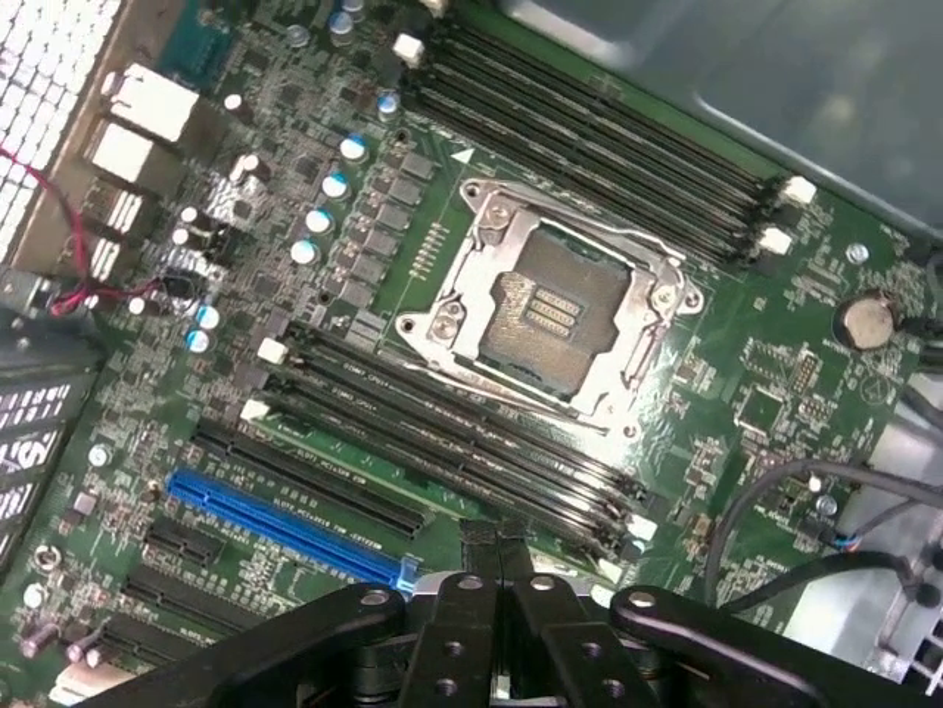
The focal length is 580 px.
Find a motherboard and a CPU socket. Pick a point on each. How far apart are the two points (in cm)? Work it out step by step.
Motherboard: pixel (473, 283), depth ≈ 21.1 cm
CPU socket: pixel (548, 317), depth ≈ 22.1 cm
Gap across the image ≈ 3.1 cm
Depth gap = 22.1 − 21.1 = 1.0 cm
Straight-line distance = √(gap across the image² + depth gap²) = √(3.1² + 1.0²) = 3.3 cm
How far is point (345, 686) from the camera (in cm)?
9.5
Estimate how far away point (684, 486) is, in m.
0.229
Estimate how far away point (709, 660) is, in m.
0.088
